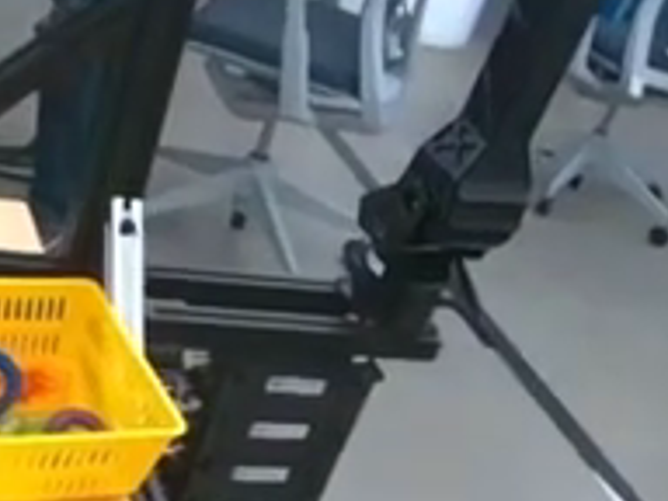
Question: please estimate depth for the spot at pixel column 586, row 481
Measure in meters. Number only.
Answer: 2.52

Question: please estimate depth for the spot at pixel column 572, row 335
Measure in meters. Number only.
Answer: 3.16

Question: please estimate depth for the spot at pixel column 200, row 321
Measure in meters. Number only.
Answer: 0.78

